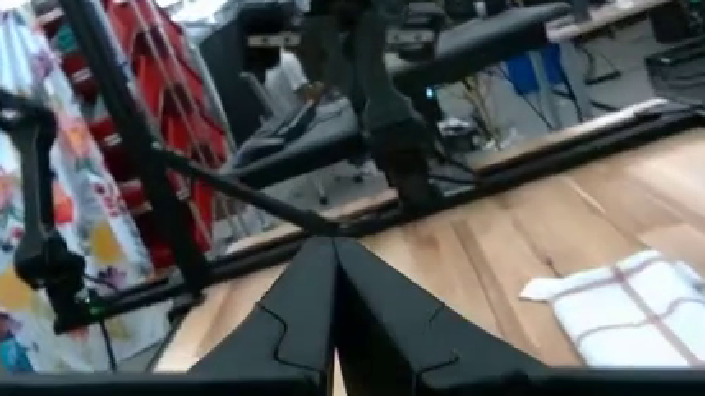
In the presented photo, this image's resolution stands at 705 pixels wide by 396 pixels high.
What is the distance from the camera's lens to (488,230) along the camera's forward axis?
0.655 m

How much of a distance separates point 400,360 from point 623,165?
713 millimetres

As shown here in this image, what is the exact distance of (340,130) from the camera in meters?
1.089

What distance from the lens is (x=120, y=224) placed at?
275.9cm

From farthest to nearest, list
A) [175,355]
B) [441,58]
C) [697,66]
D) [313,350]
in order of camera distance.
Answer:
1. [697,66]
2. [441,58]
3. [175,355]
4. [313,350]

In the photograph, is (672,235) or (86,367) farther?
(86,367)

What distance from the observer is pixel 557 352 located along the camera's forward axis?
414 millimetres

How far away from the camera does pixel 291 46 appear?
476 millimetres

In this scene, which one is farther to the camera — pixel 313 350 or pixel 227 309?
pixel 227 309

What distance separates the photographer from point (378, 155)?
745 mm

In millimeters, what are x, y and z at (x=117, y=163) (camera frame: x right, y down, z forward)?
(-1310, -191, 2834)

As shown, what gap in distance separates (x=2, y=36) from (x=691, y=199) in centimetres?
289.5

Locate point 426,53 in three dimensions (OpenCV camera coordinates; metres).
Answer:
(0.070, -0.141, 0.522)

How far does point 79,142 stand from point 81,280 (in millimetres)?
2046

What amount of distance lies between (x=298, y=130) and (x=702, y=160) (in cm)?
75.1

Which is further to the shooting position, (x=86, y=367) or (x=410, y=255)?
(x=86, y=367)

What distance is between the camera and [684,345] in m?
0.362

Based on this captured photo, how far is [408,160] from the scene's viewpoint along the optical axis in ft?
2.505

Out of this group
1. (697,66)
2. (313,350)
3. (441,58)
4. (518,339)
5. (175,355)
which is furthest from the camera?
(697,66)

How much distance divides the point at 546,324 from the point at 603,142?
39.4cm

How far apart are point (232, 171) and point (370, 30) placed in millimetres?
666

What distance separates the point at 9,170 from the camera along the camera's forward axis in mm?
2578

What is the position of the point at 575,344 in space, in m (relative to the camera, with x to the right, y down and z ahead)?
(0.159, 0.104, 0.407)
